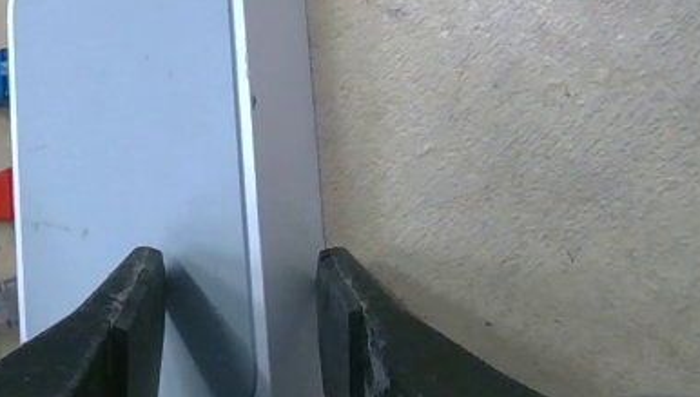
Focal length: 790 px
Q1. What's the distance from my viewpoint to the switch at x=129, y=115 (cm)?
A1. 15.4 cm

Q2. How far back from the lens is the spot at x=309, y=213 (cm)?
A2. 15.4 cm

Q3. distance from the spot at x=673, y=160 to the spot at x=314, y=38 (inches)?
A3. 2.8 in

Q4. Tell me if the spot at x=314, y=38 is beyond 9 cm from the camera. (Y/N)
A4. Y

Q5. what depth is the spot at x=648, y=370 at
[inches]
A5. 5.1 in

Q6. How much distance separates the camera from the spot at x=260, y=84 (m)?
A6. 0.144 m

